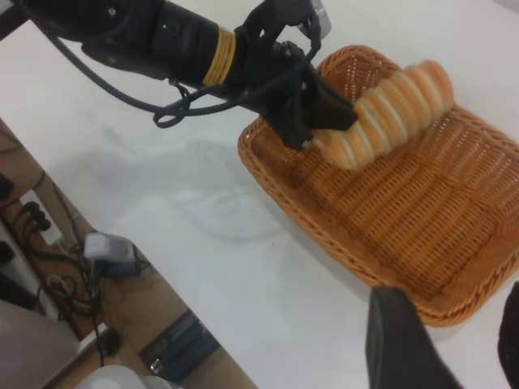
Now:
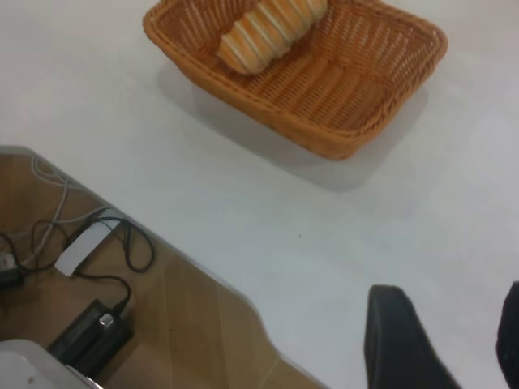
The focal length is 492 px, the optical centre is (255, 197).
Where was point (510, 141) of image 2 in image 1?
out of view
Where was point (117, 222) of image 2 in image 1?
hidden
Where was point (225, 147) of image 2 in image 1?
[308, 265]
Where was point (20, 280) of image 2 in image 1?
[137, 272]
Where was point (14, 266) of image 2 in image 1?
[132, 256]
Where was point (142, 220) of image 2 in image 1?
[219, 337]
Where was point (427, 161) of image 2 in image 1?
out of view
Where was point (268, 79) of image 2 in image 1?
[363, 193]
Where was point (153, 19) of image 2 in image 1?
[249, 138]
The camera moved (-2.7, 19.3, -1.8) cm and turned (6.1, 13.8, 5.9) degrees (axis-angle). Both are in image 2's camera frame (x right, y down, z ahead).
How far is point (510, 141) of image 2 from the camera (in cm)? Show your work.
Same point in image 1: out of view, so can't triangulate
Estimated depth ~ 55.9 cm
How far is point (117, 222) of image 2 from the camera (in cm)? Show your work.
Same point in image 1: hidden, so can't triangulate
Estimated depth ~ 140.7 cm
